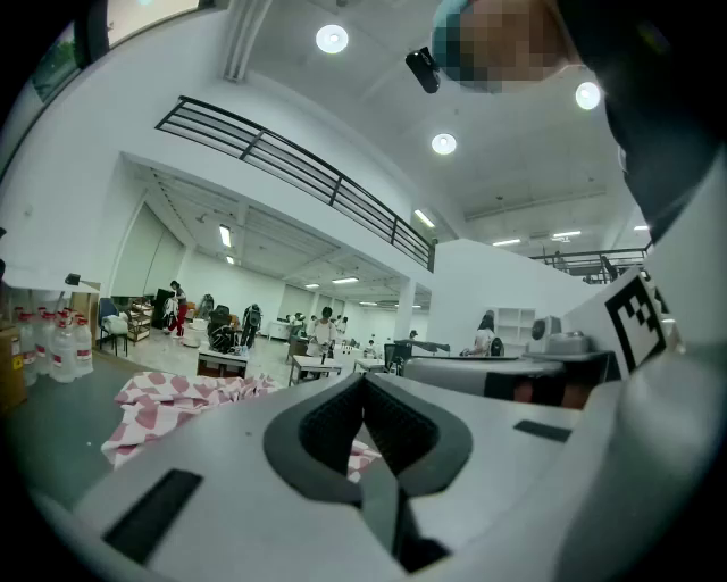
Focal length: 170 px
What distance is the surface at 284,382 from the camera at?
298.4 centimetres

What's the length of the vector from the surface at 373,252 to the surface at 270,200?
183.6 centimetres

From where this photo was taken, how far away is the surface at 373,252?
302.7 centimetres

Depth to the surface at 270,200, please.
193.9 centimetres

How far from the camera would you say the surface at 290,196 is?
208.7 centimetres

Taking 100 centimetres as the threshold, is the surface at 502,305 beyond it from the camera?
yep

